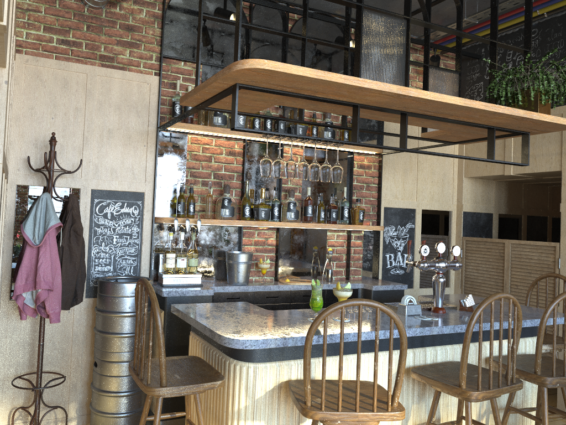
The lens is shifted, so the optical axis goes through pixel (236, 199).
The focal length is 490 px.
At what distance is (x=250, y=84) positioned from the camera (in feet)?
7.74

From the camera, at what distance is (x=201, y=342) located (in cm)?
259

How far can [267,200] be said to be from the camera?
159 inches

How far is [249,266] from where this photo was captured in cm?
372

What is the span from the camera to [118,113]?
3.55 metres

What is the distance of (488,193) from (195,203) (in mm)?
3170

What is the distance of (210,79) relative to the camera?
240 cm

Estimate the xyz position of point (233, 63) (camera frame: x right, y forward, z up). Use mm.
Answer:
(-16, 2158, 602)

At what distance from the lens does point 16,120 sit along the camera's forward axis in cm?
326

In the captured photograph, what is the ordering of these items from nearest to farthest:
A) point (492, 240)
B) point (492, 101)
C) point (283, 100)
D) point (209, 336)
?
point (209, 336), point (283, 100), point (492, 101), point (492, 240)

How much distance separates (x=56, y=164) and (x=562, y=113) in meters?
4.02

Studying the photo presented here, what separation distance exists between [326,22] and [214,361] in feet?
10.4

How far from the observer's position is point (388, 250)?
4.57 m

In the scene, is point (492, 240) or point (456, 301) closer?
point (456, 301)

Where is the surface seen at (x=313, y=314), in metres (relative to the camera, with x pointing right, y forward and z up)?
(0.42, 2.67, -0.63)

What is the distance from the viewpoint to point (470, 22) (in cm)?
407

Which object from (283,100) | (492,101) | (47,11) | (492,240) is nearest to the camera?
(283,100)

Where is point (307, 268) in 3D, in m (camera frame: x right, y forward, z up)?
(0.61, 4.20, -0.59)

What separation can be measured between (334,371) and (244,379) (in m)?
0.46

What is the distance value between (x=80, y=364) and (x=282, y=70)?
250 cm

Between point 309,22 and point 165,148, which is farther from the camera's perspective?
point 309,22

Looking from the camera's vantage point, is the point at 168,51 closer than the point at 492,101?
No

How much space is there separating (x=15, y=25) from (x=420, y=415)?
3003 millimetres
